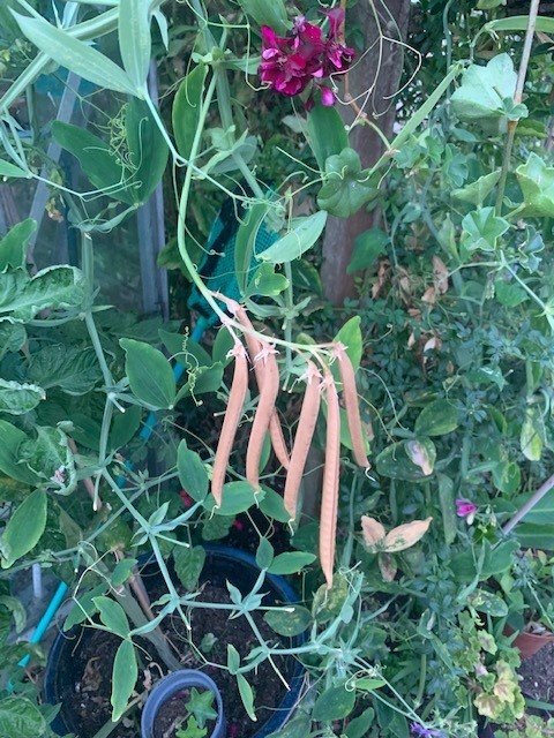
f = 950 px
The magenta flower located at (305, 57) is approximately 3.8 centimeters in width.
The yellowing leaf located at (406, 535) is approximately 1.2 centimeters in width.
The camera sees the yellowing leaf located at (406, 535) at a depth of 51.6 centimeters.
